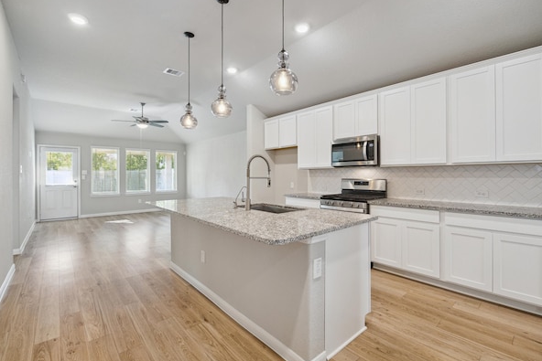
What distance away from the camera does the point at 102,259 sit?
13.3ft

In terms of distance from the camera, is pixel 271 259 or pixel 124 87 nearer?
pixel 271 259

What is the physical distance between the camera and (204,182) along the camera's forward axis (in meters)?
8.83

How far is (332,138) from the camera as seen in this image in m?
4.16

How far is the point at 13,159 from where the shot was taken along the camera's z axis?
4.02m

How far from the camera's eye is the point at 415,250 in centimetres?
299

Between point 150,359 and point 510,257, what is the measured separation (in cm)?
314

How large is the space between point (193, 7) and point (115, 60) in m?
2.04

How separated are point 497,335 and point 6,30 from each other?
18.6ft

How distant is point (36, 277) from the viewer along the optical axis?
3.32 metres

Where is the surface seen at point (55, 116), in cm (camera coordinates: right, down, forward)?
(-547, -163, 681)

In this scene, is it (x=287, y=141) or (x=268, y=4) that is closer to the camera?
(x=268, y=4)

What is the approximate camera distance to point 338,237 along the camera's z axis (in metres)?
1.86

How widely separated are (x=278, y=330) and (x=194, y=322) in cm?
85

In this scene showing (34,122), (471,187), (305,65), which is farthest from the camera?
(34,122)

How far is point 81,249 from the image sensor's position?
15.2ft

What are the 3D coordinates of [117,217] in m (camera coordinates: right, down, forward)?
(-4.63, 1.11, 8.03)

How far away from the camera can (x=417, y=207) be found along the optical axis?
2.96 m

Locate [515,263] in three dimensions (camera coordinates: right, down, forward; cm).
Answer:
(225, 76, 232)

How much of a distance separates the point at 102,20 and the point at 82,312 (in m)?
3.11

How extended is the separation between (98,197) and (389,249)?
27.5 feet

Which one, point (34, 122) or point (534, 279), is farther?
point (34, 122)

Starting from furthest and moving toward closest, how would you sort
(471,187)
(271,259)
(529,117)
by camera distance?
1. (471,187)
2. (529,117)
3. (271,259)
